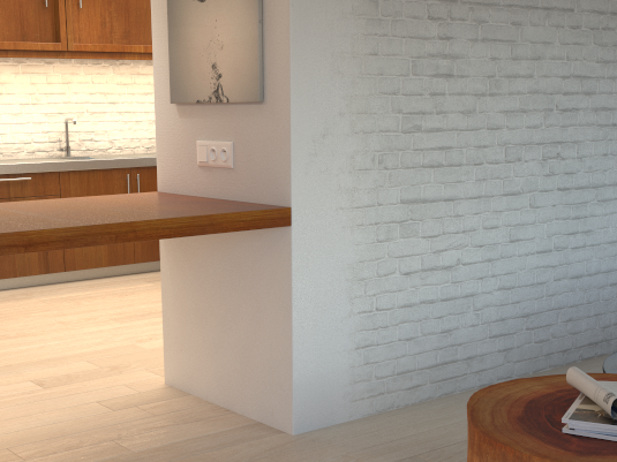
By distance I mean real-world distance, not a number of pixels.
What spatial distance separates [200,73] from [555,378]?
1.97 m

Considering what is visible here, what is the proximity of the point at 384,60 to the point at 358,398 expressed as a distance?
1381 millimetres

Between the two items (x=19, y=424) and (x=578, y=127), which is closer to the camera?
(x=19, y=424)

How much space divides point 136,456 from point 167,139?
1492mm

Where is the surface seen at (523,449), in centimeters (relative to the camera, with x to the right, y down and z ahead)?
(54, 55, 251)

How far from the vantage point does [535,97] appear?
4718mm

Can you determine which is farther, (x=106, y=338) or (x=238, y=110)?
(x=106, y=338)

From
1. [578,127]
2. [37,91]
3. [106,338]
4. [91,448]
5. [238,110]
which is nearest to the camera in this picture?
[91,448]

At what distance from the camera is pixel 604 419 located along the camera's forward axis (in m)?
2.61

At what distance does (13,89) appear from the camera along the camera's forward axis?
7761 millimetres

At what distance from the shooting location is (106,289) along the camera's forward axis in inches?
286

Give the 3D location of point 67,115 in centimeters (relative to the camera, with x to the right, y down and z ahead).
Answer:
(-192, -91, 807)

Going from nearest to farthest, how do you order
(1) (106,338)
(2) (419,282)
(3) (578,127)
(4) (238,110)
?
(4) (238,110) → (2) (419,282) → (3) (578,127) → (1) (106,338)

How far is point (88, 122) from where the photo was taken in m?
8.19

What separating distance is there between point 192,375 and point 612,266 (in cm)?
226

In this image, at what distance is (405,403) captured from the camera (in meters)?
4.38

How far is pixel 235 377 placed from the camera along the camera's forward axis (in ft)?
14.0

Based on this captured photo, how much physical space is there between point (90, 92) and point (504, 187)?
4.51 meters

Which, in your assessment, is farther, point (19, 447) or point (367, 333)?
point (367, 333)

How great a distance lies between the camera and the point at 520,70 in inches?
182

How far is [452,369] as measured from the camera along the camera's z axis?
455cm

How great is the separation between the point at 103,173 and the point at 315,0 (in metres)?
4.12

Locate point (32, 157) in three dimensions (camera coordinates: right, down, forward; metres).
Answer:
(-2.17, -0.57, 7.91)
